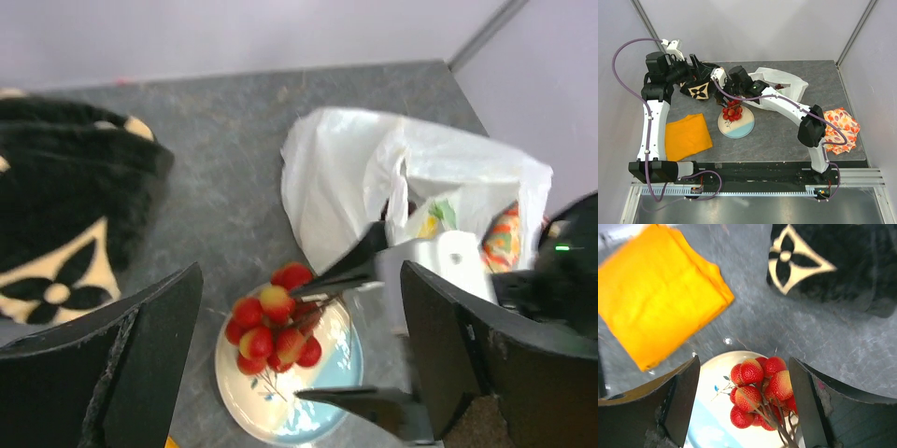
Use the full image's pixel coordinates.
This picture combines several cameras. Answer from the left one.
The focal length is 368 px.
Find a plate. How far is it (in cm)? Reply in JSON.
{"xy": [280, 411], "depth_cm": 46.5}
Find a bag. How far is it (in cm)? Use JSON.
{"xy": [346, 177], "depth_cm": 48.2}
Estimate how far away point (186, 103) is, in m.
0.588
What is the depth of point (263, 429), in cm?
44.9
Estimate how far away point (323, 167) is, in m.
0.476
